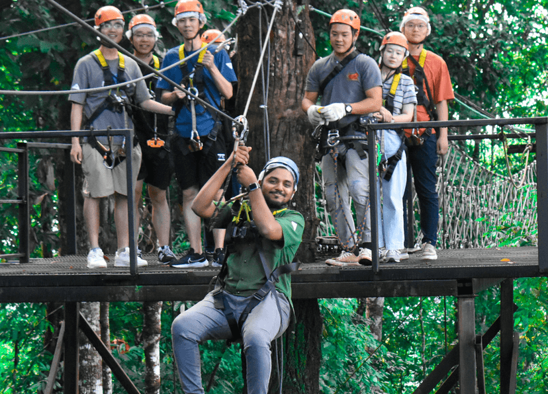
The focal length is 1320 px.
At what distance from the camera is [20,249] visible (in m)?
11.1

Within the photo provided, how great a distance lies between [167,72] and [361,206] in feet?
6.34

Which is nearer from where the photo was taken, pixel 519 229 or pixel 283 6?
pixel 283 6

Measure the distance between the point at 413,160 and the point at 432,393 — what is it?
13.9m

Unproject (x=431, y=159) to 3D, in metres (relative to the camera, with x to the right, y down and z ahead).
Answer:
(1.23, -0.29, 10.27)

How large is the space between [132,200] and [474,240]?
1252 cm

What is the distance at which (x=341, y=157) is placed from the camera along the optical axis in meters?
9.59

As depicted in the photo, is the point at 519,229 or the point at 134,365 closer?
the point at 519,229

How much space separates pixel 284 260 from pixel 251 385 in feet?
3.35

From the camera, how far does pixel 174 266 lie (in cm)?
962

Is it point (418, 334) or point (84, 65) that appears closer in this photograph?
point (84, 65)

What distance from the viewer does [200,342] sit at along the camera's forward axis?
6.86m

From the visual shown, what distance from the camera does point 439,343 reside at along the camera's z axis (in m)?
30.9

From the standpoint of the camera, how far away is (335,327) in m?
18.8

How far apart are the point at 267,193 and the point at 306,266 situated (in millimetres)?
2401

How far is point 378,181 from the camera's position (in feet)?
32.5

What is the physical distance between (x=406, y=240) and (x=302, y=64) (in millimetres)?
2109

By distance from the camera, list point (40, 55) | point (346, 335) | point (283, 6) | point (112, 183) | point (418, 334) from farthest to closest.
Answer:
point (418, 334) > point (346, 335) > point (40, 55) > point (283, 6) > point (112, 183)

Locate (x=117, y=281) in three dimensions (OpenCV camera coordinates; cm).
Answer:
(-105, 57, 882)

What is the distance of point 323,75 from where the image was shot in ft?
32.2

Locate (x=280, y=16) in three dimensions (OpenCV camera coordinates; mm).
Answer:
(55, -1588, 11578)

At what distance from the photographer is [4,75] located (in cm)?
1744

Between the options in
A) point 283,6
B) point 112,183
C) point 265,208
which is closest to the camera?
point 265,208
